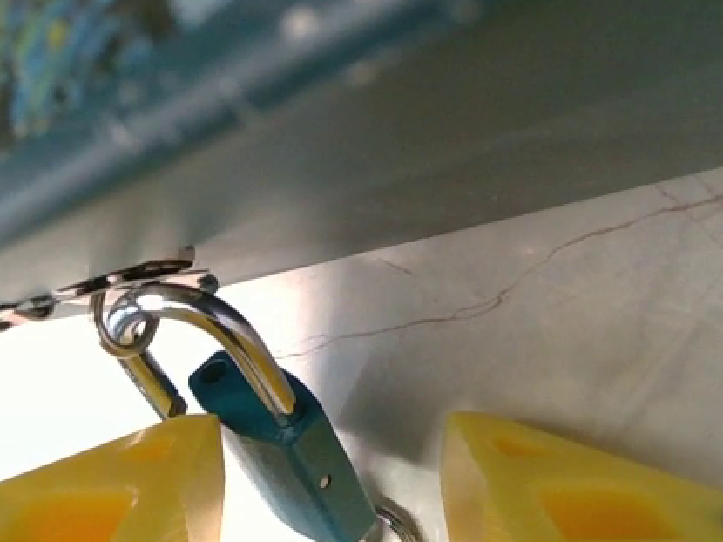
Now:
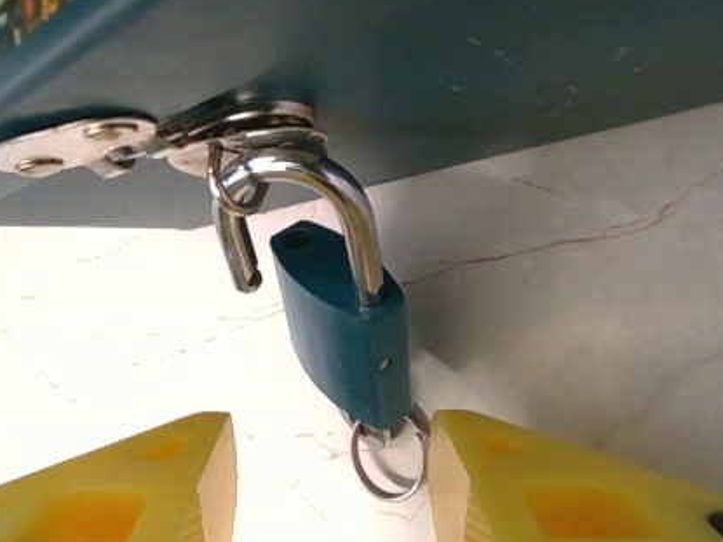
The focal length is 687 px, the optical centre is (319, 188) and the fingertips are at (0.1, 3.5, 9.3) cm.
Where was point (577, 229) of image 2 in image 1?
[432, 310]
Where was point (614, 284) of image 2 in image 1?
[466, 364]
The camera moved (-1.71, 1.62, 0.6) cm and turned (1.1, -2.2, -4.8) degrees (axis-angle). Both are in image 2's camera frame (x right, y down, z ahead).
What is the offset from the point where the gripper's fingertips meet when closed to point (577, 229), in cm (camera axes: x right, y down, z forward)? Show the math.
Same point in image 1: (432, 310)
Lens distortion: small
With the camera's turn undone = (432, 310) rotated by (-1.1, 2.2, 4.8) degrees = (448, 335)
Shift in x = 448 − 577 = -129 px
Pixels from centre = 448 − 319 = 129 px
Depth = (focal length × move right − pixels from centre × move ahead) ÷ shift = (687 × (-1.71) − 129 × 0.6) ÷ (-129) = (-1174.77 − 77.4) ÷ (-129) = -1252.17 ÷ (-129) = 9.7 cm
Right of the camera = (x − centre x) × depth ÷ focal length = (577 − 319) × 9.7 ÷ 687 = 3.6 cm
Down from the camera = (y − centre y) × depth ÷ focal length = (229 − 188) × 9.7 ÷ 687 = 0.6 cm
From the fingertips = (right, down, depth) − fingertips = (3.6, 0.6, 9.7) − (0.1, 3.5, 9.3) = (3.5, -2.9, 0.4) cm
Would closing now pinch that exact spot? no
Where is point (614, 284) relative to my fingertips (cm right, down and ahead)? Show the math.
Same point in image 1: (466, 364)
Lens distortion: small
With the camera's turn undone = (466, 364) rotated by (-1.1, 2.2, 4.8) degrees = (479, 393)
Shift in x = 479 − 614 = -135 px
Pixels from centre = 479 − 319 = 160 px
Depth = (focal length × move right − pixels from centre × move ahead) ÷ shift = (687 × (-1.71) − 160 × 0.6) ÷ (-135) = (-1174.77 − 96) ÷ (-135) = -1270.77 ÷ (-135) = 9.4 cm
Right of the camera = (x − centre x) × depth ÷ focal length = (614 − 319) × 9.4 ÷ 687 = 4.0 cm
Down from the camera = (y − centre y) × depth ÷ focal length = (284 − 188) × 9.4 ÷ 687 = 1.3 cm
From the fingertips = (right, down, depth) − fingertips = (4.0, 1.3, 9.4) − (0.1, 3.5, 9.3) = (3.9, -2.2, 0.1) cm
Would closing now pinch that exact spot? no
